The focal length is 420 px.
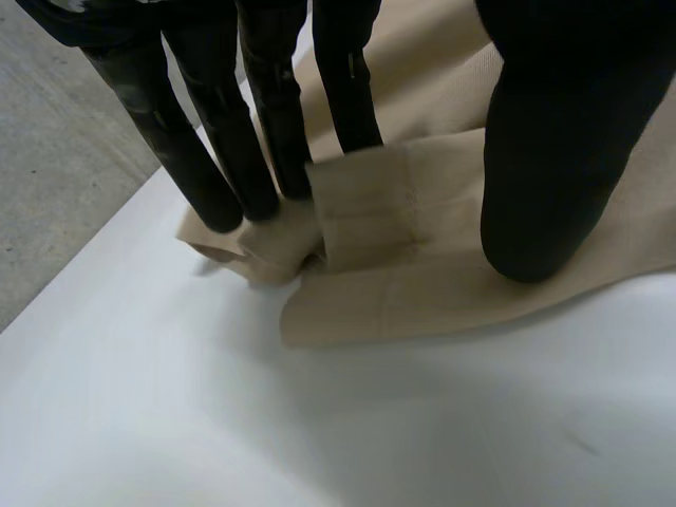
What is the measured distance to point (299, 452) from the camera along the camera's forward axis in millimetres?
126

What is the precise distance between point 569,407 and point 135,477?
15.3cm

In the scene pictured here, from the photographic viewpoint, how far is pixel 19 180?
1.401 feet

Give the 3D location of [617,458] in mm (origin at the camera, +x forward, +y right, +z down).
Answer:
(90, 61, 44)

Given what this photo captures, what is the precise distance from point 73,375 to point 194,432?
14.6 centimetres

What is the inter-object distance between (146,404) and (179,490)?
0.058 m

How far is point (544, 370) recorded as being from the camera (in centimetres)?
11.0

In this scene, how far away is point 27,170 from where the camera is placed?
1.414 feet

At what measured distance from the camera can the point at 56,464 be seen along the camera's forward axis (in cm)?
19.5

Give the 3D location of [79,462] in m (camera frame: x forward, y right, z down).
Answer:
(0.185, -0.117, 0.093)

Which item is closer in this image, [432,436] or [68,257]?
[432,436]

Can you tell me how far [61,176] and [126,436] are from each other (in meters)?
0.388

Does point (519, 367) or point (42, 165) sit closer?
point (519, 367)

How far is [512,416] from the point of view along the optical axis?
105 mm

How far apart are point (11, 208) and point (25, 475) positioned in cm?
33.3

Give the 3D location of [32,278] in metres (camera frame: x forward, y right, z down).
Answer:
(0.448, -0.335, 0.023)

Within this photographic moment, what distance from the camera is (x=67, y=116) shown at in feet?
1.475

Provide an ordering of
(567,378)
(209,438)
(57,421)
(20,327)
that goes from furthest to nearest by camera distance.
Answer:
(20,327), (57,421), (209,438), (567,378)

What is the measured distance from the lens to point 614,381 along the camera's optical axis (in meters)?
0.101

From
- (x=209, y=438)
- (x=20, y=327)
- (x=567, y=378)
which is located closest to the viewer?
(x=567, y=378)

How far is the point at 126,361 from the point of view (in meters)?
0.225

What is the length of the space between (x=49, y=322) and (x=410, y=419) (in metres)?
0.362

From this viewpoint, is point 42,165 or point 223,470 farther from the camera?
point 42,165
